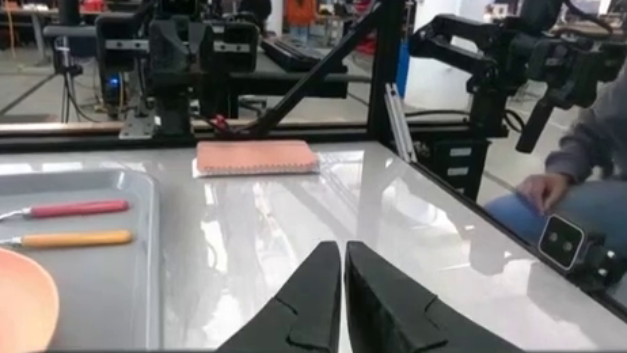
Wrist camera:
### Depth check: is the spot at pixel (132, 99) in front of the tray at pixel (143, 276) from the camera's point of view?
nope

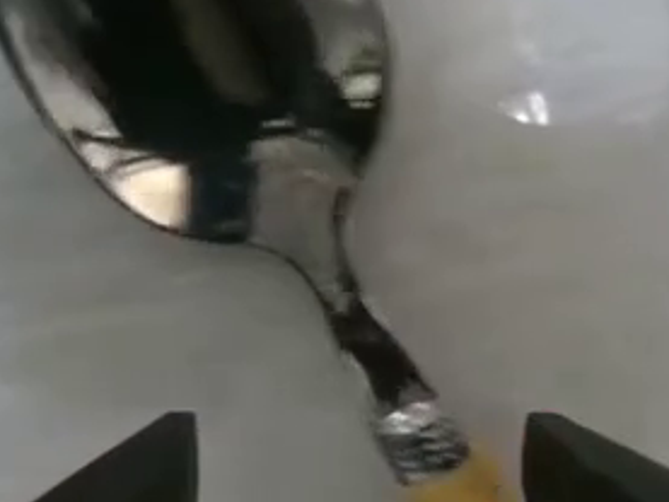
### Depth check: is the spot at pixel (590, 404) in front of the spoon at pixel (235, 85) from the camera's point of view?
nope

